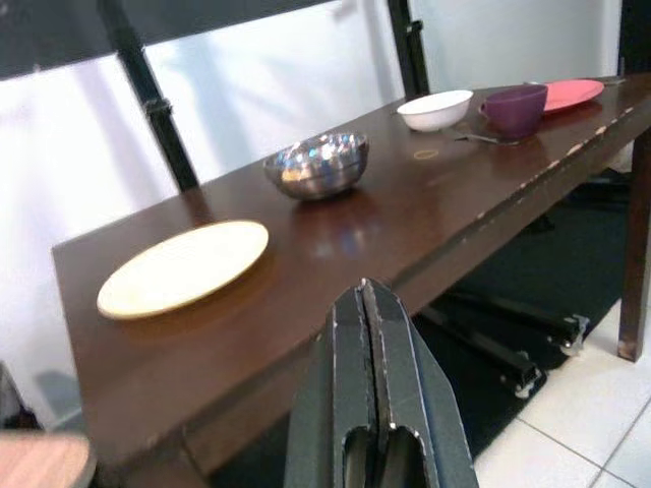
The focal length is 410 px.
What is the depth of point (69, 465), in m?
0.263
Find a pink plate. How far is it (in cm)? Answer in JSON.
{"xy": [573, 95], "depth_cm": 72.4}
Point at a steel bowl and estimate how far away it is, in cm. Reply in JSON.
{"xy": [315, 164], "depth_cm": 57.9}
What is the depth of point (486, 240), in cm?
46.9
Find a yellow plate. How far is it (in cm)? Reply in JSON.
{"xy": [182, 267], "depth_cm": 53.0}
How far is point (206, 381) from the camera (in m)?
0.329
